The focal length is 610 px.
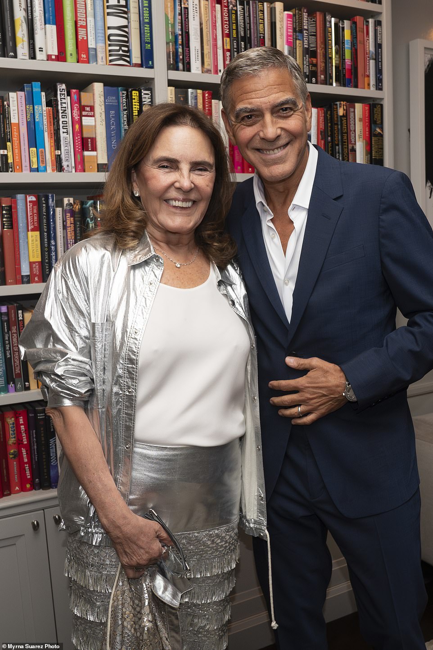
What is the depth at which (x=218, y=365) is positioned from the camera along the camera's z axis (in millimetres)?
1406

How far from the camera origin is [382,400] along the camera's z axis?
150cm

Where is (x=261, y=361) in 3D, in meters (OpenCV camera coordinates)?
(0.12, 0.10, 1.58)

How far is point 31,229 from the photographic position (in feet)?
6.26

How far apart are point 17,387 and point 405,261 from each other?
1239mm

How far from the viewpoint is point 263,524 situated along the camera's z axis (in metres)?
1.56

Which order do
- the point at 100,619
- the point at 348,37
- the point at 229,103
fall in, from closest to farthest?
the point at 100,619 < the point at 229,103 < the point at 348,37

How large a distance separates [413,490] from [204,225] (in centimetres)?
88

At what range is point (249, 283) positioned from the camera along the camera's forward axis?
5.13ft

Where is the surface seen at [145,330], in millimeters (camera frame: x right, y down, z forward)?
(-160, 12, 1358)

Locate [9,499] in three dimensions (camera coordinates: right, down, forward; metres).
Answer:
(-0.66, 0.55, 1.92)

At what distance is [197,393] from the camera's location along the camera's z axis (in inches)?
53.9

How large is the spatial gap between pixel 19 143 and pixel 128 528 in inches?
47.7

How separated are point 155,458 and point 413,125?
83.3 inches

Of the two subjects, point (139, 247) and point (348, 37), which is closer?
point (139, 247)

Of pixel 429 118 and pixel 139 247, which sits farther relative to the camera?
pixel 429 118

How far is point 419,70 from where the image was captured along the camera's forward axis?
271 cm

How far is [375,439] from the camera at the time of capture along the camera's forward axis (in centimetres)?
151

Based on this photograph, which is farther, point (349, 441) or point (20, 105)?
point (20, 105)

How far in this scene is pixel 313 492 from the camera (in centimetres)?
152

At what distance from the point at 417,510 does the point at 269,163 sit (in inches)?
37.8

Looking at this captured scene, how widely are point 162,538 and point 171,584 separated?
10 centimetres

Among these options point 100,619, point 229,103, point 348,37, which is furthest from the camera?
point 348,37
